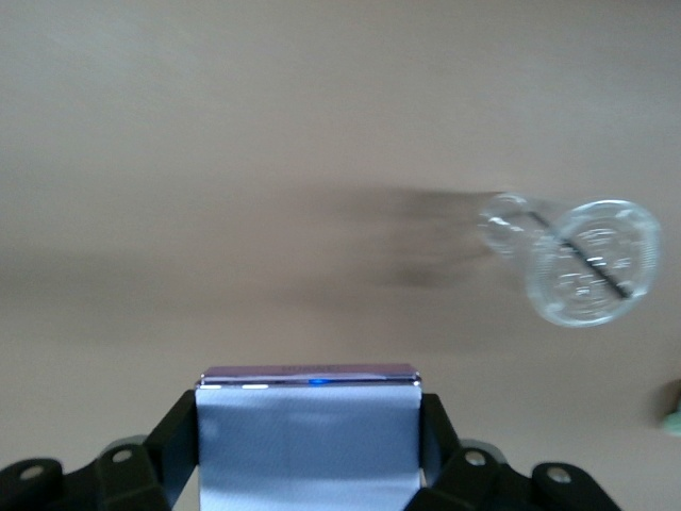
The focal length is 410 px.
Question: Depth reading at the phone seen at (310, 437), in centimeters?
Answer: 13.7

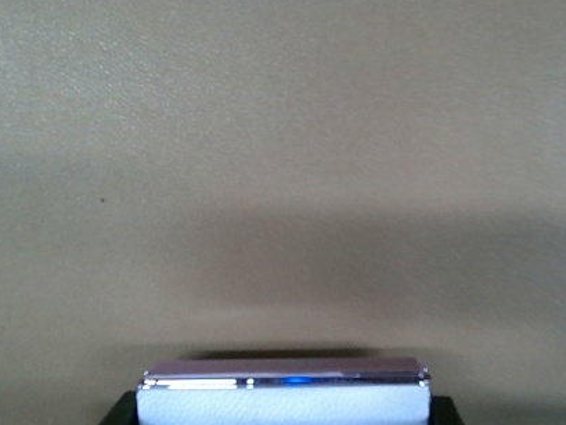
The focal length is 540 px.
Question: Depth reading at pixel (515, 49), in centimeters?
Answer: 15.4

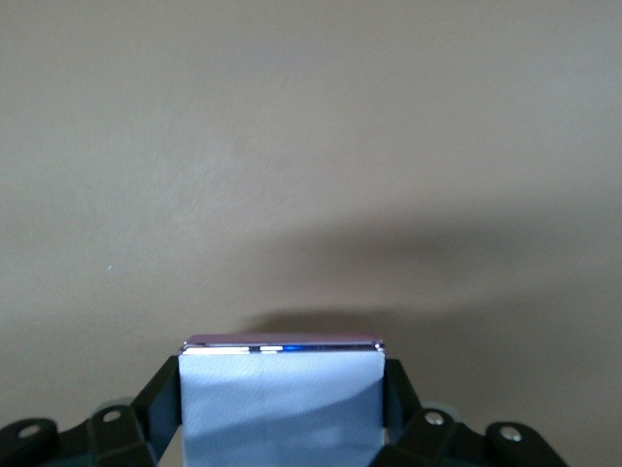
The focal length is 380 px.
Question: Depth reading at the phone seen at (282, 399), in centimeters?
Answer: 13.7

